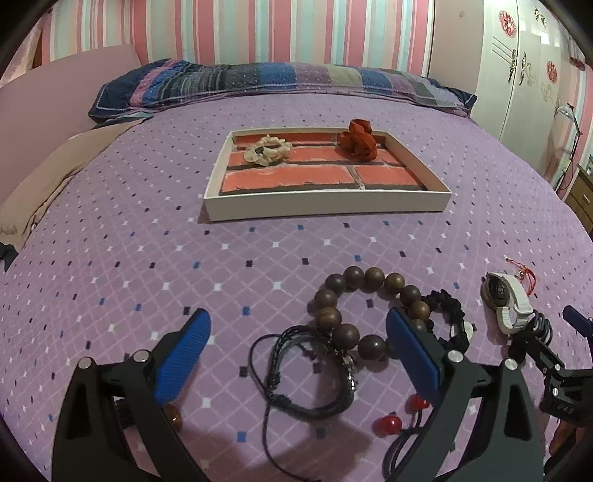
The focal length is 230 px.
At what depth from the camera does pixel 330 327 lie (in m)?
0.152

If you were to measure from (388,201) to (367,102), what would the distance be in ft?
2.615

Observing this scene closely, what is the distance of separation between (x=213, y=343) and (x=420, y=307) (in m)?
0.165

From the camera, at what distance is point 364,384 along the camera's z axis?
0.139 metres

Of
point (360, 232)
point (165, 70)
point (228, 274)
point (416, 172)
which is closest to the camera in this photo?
point (228, 274)

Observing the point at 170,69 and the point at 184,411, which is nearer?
the point at 184,411

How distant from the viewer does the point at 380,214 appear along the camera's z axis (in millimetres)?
275

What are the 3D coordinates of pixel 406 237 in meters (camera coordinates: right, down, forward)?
(0.129, -0.006, 0.247)

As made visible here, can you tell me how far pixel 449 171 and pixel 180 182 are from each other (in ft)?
1.725

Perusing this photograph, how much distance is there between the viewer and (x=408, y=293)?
173mm

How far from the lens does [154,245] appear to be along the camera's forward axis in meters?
0.228

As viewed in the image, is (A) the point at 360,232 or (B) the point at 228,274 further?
(A) the point at 360,232

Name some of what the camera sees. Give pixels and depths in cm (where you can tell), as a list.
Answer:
- beige cloth (55, 171)
- striped pillow (281, 80): 84.0 cm
- wooden bead bracelet (355, 312)
- white tray (326, 203): 25.9 cm
- orange scrunchie (357, 140): 36.5 cm
- black cord bracelet (311, 367)

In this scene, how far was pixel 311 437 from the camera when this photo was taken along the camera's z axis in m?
0.111

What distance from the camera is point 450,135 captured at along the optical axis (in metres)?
0.608

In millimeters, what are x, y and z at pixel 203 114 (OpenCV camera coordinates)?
(-318, -439, 642)

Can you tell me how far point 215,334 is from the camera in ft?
0.534

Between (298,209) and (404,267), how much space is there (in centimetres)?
13.4
